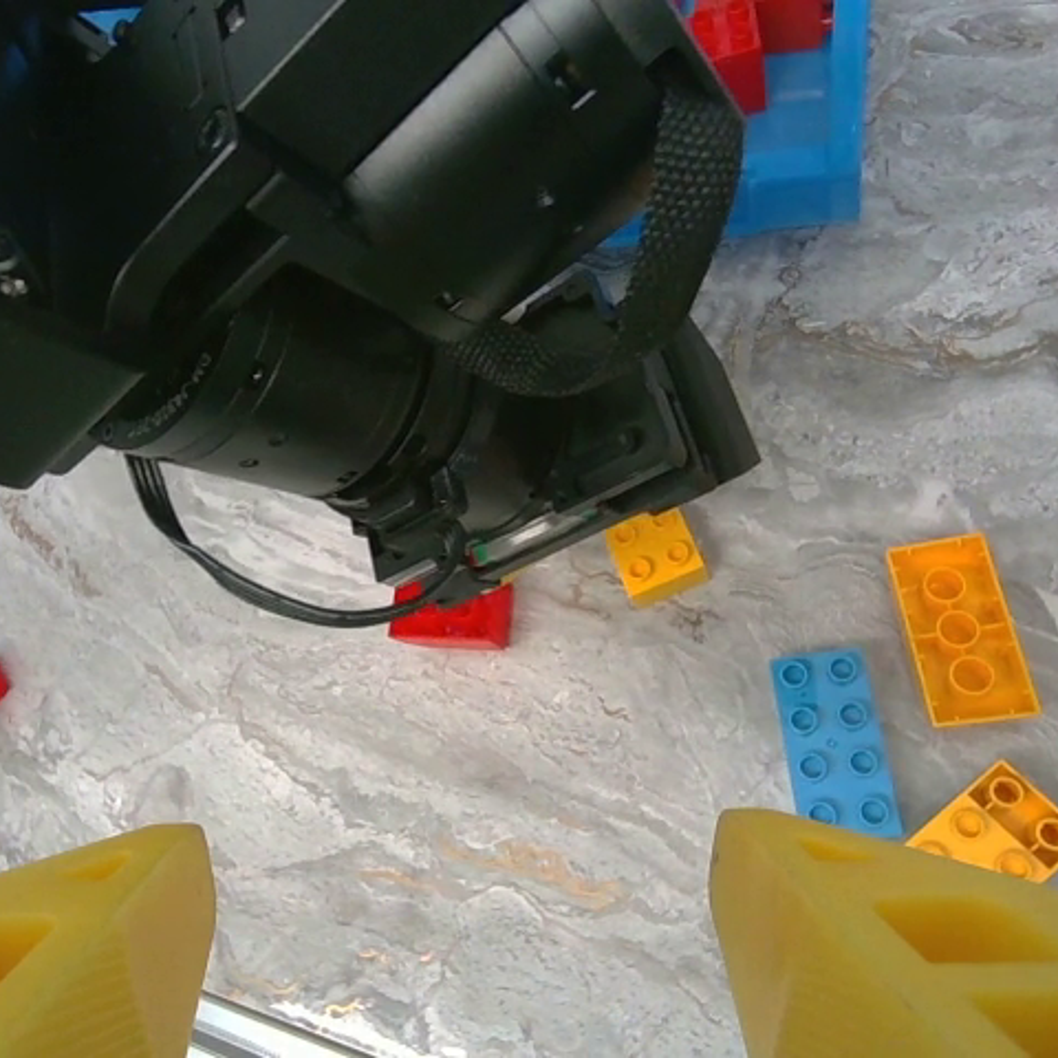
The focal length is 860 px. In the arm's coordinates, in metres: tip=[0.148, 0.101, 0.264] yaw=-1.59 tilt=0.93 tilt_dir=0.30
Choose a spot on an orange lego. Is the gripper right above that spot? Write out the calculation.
Orange lego: at (973, 677)
Where the gripper would land: (736, 890)
Offset right in the image: about 0.088 m
Offset up in the image: about 0.062 m
Image right, in the arm's axes = (cos(yaw), sin(yaw)) = (cos(-1.59), sin(-1.59)) = (-0.019, -1.000)
Image up, in the arm's axes = (-sin(yaw), cos(yaw)) = (1.000, -0.019)
Move = offset right * image right + offset up * image up = 0.088 * (-0.019, -1.000) + 0.062 * (1.000, -0.019) = (0.060, -0.089) m
New position = tip + move = (0.148, 0.101) + (0.060, -0.089) = (0.208, 0.012) m
Length of the move = sqrt(0.060^2 + (-0.089)^2) = 0.107 m
Lined up (within 0.02 m)? 0.107 >= 0.02, so no
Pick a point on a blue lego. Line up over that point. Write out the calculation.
Blue lego: at (840, 781)
Where the gripper would land: (736, 890)
Offset right in the image: about 0.041 m
Offset up in the image: about 0.033 m
Image right, in the arm's axes = (cos(yaw), sin(yaw)) = (cos(-1.59), sin(-1.59)) = (-0.019, -1.000)
Image up, in the arm's axes = (-sin(yaw), cos(yaw)) = (1.000, -0.019)
Move = offset right * image right + offset up * image up = 0.041 * (-0.019, -1.000) + 0.033 * (1.000, -0.019) = (0.032, -0.042) m
New position = tip + move = (0.148, 0.101) + (0.032, -0.042) = (0.180, 0.059) m
Length of the move = sqrt(0.032^2 + (-0.042)^2) = 0.053 m
Lined up before the move (within 0.02 m)? 0.053 >= 0.02, so no
